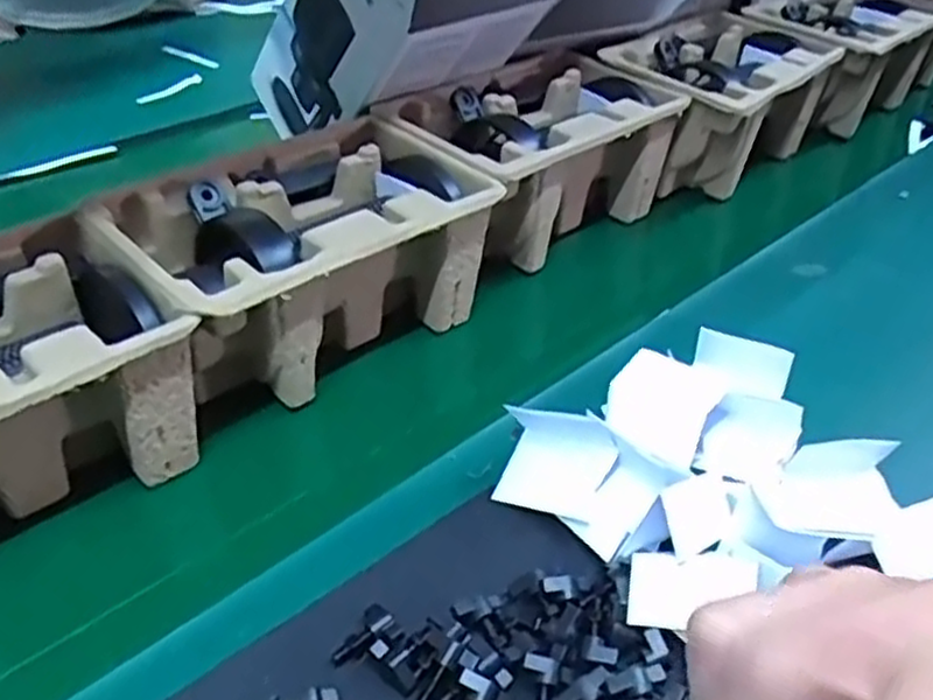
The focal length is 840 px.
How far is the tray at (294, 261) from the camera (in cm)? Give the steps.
Edge pixels: (169, 302), (505, 188)
Actual size ≈ 23.4 cm
Apparent size = √((505 − 169)² + (302 − 188)²) = 355 px
Depth = focal length × actual size / apparent size = 840 × 23.4 / 355 = 55.4 cm
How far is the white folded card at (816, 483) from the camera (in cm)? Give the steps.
Edge pixels: (751, 488), (889, 488)
Actual size ≈ 7.7 cm
Apparent size = 889 − 751 = 138 px
Depth = focal length × actual size / apparent size = 840 × 7.7 / 138 = 46.9 cm
